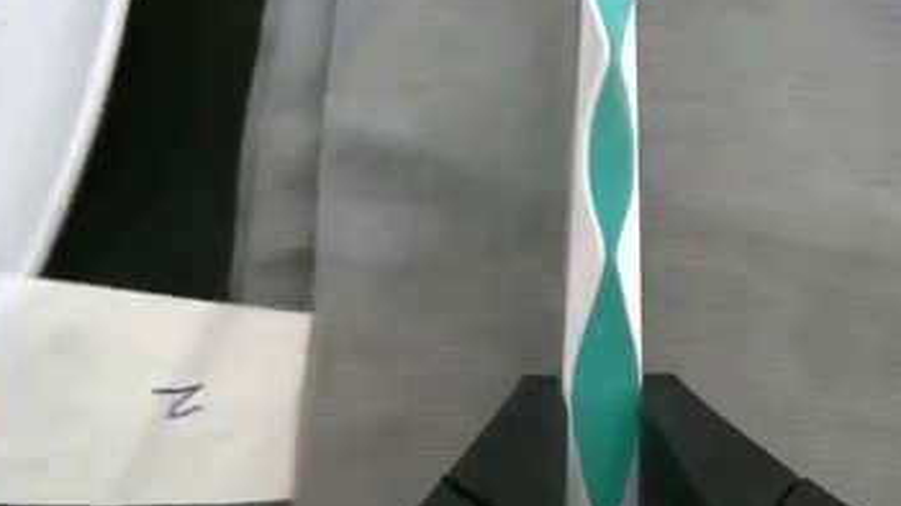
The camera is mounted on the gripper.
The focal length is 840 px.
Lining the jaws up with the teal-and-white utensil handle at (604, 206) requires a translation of 2 millimetres to the left and 26 millimetres up.
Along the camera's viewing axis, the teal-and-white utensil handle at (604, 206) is 108 millimetres out.
